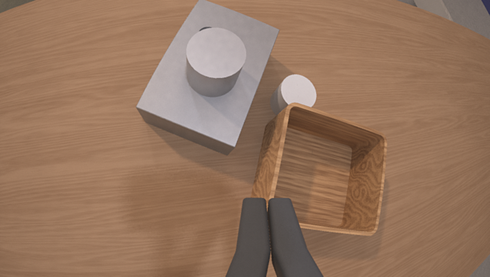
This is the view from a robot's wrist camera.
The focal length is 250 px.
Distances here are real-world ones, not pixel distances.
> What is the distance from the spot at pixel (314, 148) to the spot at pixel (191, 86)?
5.0in
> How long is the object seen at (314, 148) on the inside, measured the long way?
3.6in
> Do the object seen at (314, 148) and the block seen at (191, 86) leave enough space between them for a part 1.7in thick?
No
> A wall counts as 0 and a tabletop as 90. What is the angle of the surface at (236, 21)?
90°
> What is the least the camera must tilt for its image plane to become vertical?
73°
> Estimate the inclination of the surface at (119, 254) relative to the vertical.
90°
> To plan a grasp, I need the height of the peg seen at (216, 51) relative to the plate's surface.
1.3in
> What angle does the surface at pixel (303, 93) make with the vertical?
90°
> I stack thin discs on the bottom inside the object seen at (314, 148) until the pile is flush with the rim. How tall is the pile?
2.0in
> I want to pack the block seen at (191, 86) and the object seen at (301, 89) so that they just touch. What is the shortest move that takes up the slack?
0.7in
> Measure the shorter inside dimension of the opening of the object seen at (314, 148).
3.2in
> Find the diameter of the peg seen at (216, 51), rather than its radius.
1.5in
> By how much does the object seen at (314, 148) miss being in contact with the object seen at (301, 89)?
0.2in
